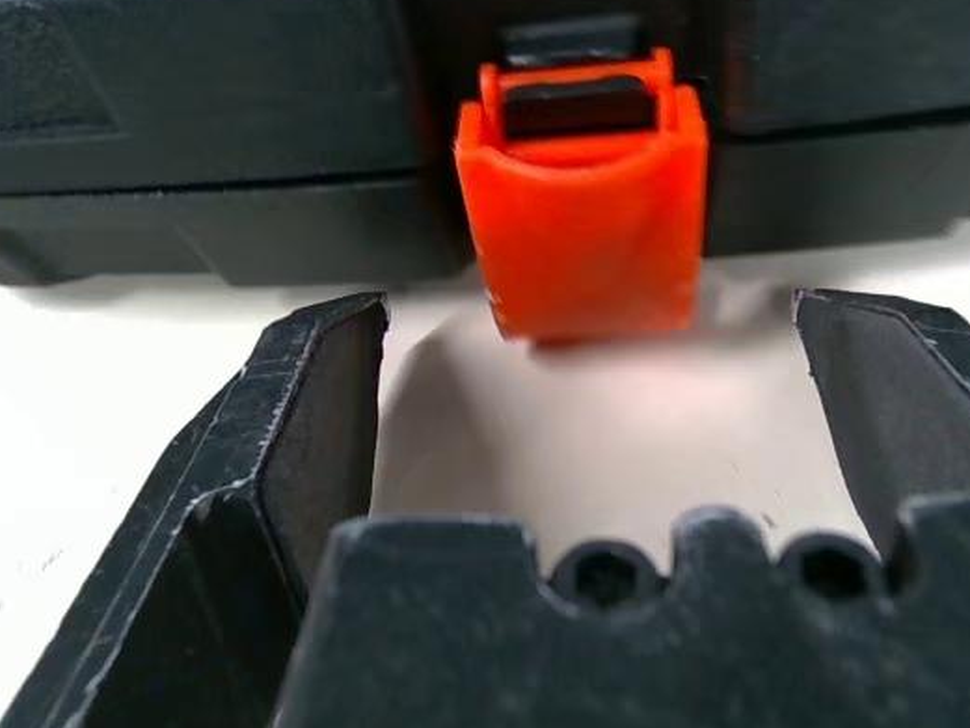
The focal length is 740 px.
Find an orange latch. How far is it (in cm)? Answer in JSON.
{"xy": [585, 207], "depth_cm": 8.5}
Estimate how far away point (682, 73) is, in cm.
9.3
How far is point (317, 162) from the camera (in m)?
0.093
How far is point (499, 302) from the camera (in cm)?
10.2
